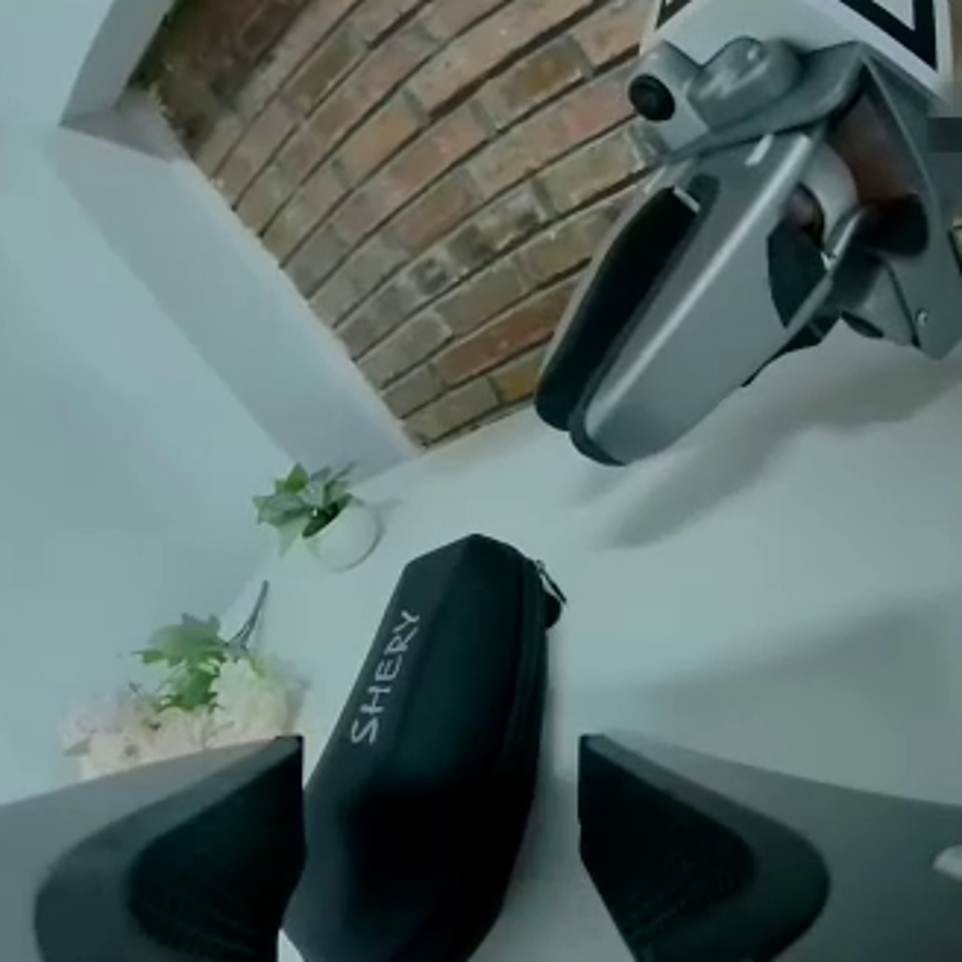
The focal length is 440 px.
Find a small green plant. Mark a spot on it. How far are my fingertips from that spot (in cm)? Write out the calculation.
Where the fingertips would meet: pixel (471, 735), depth ≈ 11.0 cm
Small green plant: pixel (303, 502), depth ≈ 31.6 cm
Forward = object depth - fingertip depth = 31.6 - 11.0 = 20.6 cm
Right of the fingertips ≈ -11.0 cm
Down from the fingertips ≈ -7.6 cm
Total distance = sqrt(forward^2 + right^2 + down^2) = sqrt(20.6^2 + (-11.0)^2 + (-7.6)^2) = 24.6 cm
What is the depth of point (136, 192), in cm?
42.2
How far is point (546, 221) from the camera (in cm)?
42.2
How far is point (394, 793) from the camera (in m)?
0.097
